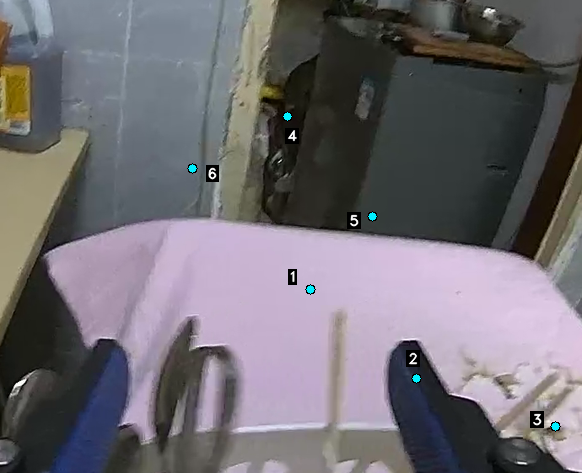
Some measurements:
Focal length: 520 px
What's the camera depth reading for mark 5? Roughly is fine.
135 centimetres.
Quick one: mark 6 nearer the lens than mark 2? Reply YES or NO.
NO.
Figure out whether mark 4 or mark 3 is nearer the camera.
Mark 3.
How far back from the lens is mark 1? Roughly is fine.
49 centimetres.
